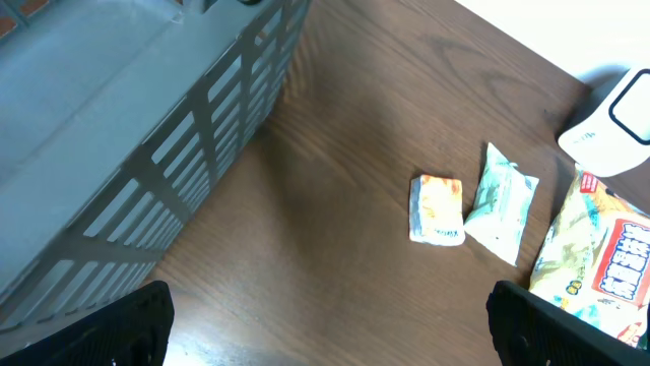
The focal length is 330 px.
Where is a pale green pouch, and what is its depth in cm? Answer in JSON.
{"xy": [495, 223], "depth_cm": 36.3}
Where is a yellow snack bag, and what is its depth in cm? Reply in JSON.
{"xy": [590, 278], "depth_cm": 34.7}
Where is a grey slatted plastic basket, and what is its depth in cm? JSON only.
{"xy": [195, 84], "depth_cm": 8.8}
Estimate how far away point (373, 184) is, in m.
0.383
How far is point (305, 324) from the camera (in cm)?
32.5
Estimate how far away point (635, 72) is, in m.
0.416
